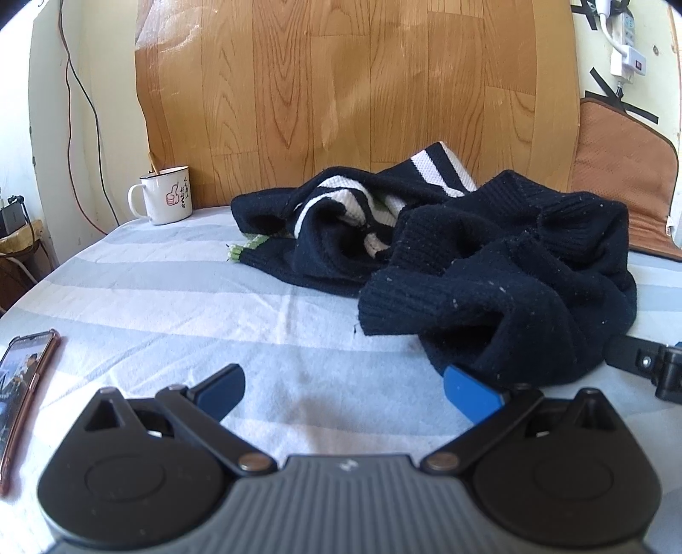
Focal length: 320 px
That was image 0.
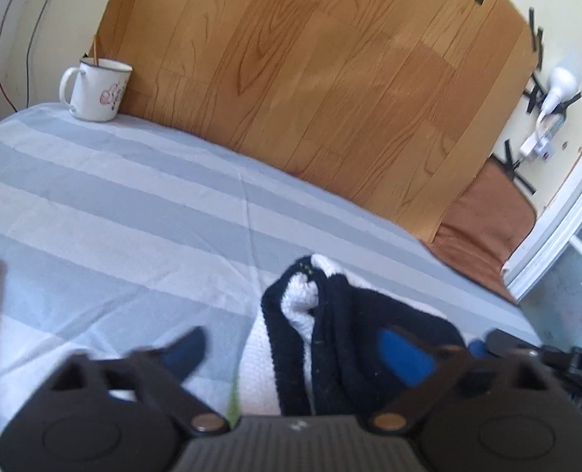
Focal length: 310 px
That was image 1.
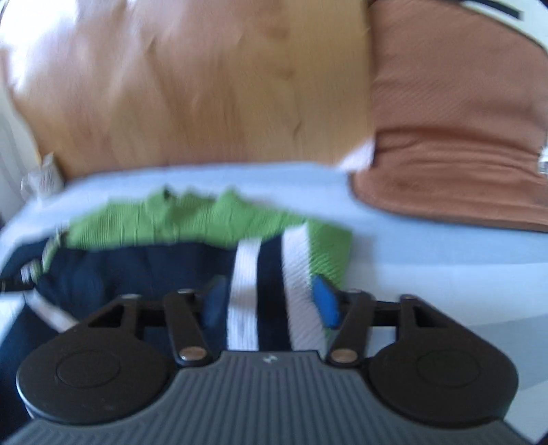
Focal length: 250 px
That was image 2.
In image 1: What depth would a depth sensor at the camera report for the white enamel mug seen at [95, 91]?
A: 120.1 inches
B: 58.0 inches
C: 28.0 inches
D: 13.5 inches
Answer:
D
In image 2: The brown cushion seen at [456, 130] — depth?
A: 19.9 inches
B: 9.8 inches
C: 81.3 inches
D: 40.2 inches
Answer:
B
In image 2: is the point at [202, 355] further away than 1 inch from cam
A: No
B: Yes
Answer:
B
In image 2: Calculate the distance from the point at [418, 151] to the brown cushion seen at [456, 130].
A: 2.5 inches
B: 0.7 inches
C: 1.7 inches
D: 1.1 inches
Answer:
A
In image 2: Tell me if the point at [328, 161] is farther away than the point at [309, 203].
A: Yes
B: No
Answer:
A
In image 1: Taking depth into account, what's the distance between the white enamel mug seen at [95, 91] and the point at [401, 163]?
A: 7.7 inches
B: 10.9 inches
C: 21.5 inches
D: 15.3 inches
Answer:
C
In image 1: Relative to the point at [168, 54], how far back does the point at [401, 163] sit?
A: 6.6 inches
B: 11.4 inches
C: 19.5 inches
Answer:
A
